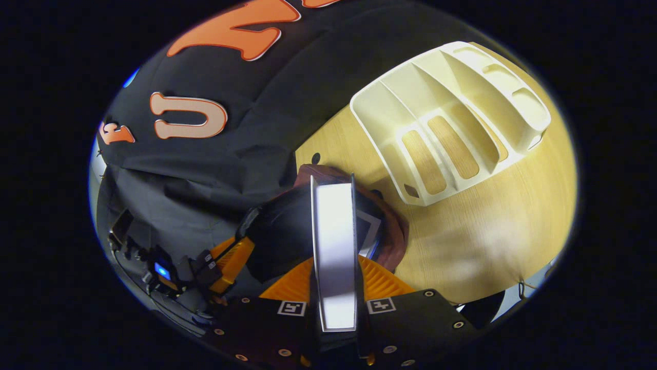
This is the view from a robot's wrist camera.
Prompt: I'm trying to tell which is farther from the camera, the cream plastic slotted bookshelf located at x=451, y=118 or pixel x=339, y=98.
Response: pixel x=339, y=98

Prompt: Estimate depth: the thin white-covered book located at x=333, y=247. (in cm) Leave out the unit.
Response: 12.3

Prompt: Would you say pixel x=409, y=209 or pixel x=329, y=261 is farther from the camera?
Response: pixel x=409, y=209

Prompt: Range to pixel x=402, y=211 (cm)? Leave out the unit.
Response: 37.1

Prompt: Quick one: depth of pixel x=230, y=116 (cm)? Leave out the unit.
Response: 40.0

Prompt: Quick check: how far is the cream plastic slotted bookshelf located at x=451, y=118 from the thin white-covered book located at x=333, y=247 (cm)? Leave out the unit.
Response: 40.3

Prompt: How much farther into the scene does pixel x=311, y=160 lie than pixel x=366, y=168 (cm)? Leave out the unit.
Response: 19.4

